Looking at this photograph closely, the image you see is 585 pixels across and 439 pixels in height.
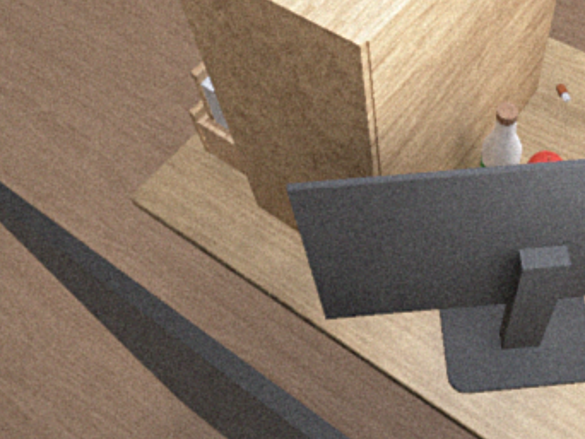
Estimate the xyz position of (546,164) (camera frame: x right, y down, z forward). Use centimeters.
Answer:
(24.4, -5.1, 64.6)

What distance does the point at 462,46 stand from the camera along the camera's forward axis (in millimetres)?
818

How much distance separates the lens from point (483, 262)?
0.821 meters

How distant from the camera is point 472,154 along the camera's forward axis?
109.8 cm

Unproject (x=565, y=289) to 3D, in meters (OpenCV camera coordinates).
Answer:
(0.358, 0.093, 0.896)

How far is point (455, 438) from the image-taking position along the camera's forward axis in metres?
1.686

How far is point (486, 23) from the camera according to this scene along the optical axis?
0.842m

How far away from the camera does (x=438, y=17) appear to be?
717mm

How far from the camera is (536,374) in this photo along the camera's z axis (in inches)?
38.80

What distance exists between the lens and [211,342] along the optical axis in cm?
73.7

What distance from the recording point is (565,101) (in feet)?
3.942

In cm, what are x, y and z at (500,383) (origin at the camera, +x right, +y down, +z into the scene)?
(29.4, 22.8, 98.9)
